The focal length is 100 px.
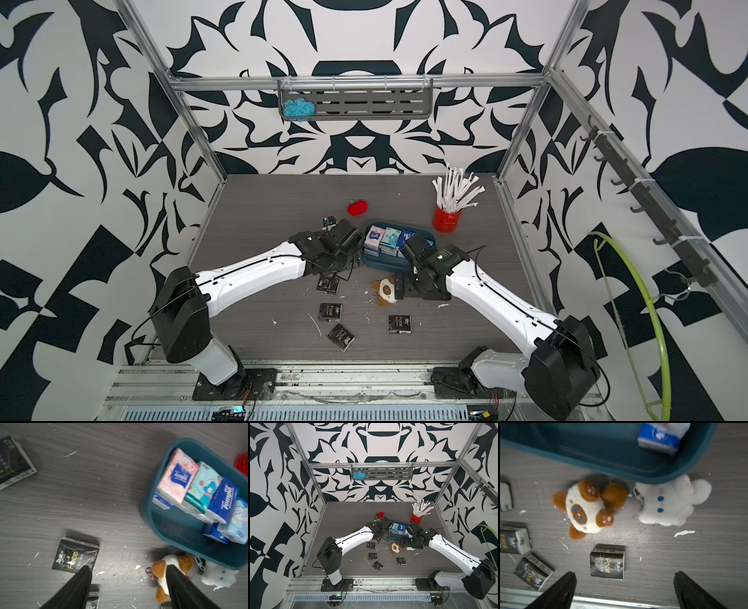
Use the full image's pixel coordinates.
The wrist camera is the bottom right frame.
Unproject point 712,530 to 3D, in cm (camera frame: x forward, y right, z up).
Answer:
(16.7, 14.8, -2.3)

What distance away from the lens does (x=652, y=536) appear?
187 millimetres

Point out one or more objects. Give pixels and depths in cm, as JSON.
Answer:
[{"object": "brown-and-white plush", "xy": [586, 510], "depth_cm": 15.5}, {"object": "white plush", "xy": [671, 501], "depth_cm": 12.7}]

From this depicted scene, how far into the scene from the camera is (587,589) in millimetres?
244

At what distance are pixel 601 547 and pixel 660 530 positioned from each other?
0.118m

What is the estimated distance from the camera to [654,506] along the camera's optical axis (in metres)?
0.135

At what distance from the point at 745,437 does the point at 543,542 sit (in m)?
0.381

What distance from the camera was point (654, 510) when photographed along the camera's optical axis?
0.453 feet

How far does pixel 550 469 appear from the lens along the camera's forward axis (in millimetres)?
189

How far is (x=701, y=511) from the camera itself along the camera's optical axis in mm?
163

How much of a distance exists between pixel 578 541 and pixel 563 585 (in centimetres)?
14.6

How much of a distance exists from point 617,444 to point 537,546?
25.5 centimetres

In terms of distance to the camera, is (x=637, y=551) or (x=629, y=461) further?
(x=637, y=551)

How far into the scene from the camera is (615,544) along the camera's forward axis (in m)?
0.204

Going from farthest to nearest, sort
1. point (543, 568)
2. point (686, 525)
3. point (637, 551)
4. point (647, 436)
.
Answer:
point (543, 568)
point (637, 551)
point (686, 525)
point (647, 436)

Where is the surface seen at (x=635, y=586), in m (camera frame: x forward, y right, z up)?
(0.220, 0.024, -0.139)

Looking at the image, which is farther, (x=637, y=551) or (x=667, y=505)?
(x=637, y=551)

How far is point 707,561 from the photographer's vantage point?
18.1cm
